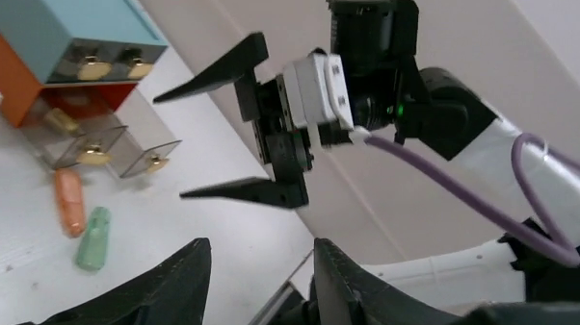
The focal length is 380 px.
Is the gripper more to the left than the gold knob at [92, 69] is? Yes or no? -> No.
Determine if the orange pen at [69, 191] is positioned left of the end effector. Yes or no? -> Yes.
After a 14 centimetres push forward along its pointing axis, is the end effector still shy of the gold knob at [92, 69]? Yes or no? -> Yes.
